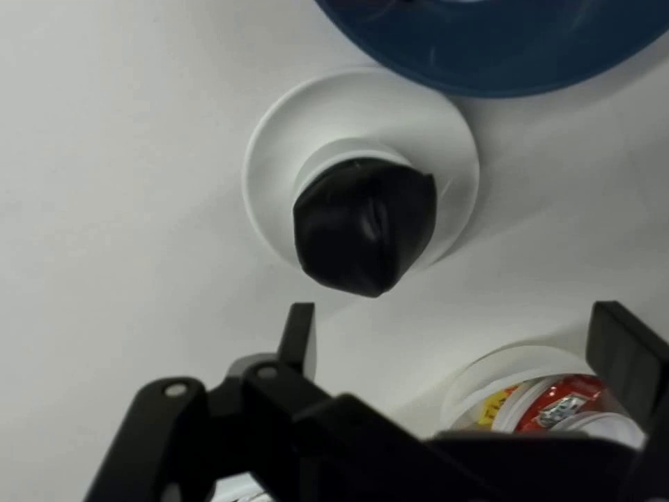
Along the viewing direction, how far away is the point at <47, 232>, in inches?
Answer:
I'd estimate 11.2 in.
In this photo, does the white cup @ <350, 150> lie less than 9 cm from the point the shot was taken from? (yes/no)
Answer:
no
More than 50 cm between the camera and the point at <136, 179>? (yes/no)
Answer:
no
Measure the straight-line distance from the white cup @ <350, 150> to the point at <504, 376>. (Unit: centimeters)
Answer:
I get 21.2 cm.
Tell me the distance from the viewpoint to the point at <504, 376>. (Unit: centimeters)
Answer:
Its depth is about 34.3 cm.
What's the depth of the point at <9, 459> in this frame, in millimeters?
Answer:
Looks like 372 mm.
